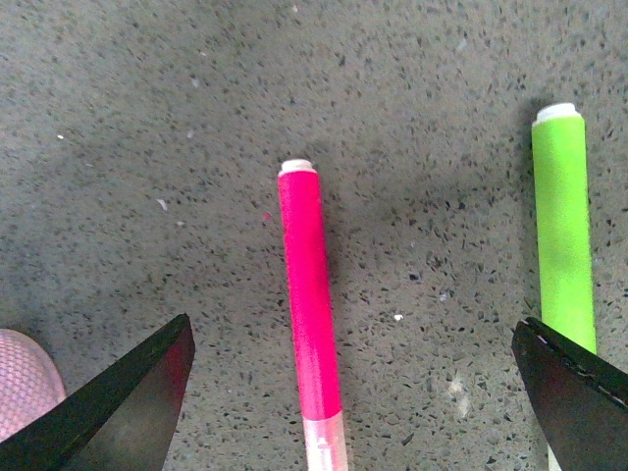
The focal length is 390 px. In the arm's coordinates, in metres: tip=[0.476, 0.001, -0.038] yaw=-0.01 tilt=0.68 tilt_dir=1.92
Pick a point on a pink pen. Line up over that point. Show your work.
Pink pen: at (299, 188)
Spot straight below the gripper: (370, 313)
Offset right in the picture ~ -0.024 m
Offset up in the picture ~ 0.046 m
Picture right, in the arm's axes = (cos(yaw), sin(yaw)) = (cos(-0.01), sin(-0.01)) = (1.000, -0.010)
Picture up, in the arm's axes = (-sin(yaw), cos(yaw)) = (0.010, 1.000)
Move = offset right * picture right + offset up * picture up = -0.024 * (1.000, -0.010) + 0.046 * (0.010, 1.000) = (-0.024, 0.046) m
Goal = tip + move = (0.476, 0.001) + (-0.024, 0.046) = (0.452, 0.047) m
Length of the move = sqrt((-0.024)**2 + 0.046**2) = 0.052 m
Already lined up (within 0.02 m)? 0.052 >= 0.02, so no
